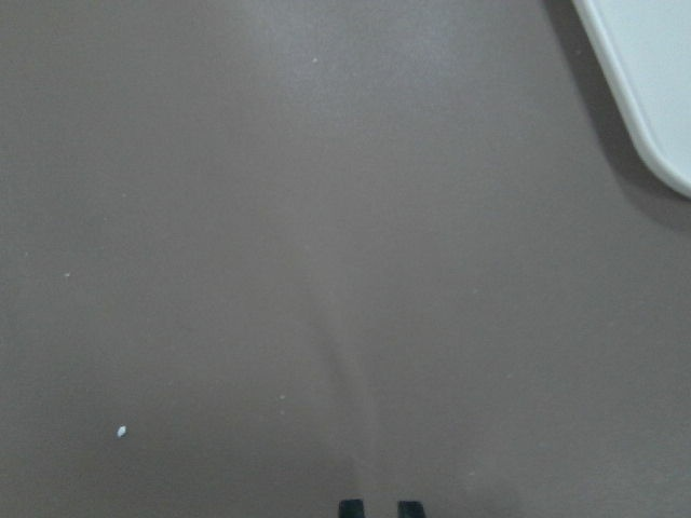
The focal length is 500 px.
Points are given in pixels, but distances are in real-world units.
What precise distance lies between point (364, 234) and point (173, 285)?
7.4 cm

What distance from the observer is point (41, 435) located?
175mm

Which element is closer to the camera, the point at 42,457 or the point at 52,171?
the point at 42,457

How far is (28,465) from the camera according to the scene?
0.568ft

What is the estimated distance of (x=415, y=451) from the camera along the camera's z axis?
0.18 m

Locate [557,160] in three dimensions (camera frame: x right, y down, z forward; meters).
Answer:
(0.085, -0.041, 0.202)

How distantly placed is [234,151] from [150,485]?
0.13 metres

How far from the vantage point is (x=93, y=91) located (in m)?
0.20

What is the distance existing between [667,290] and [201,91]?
20.0 centimetres

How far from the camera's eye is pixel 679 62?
212 mm

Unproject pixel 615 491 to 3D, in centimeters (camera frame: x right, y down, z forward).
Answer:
(9.4, 8.0, 17.5)

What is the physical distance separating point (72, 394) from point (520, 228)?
0.18 m

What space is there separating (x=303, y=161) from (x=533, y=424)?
0.13 meters

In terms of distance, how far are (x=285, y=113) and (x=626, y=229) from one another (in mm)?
143

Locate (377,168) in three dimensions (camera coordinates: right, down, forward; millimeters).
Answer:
(12, -37, 200)

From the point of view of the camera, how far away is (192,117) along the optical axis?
0.20m

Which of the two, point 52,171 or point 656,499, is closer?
point 656,499

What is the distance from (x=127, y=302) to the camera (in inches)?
7.33

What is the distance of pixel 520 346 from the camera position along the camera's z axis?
0.607 feet

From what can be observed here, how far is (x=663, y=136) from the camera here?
20.4 centimetres
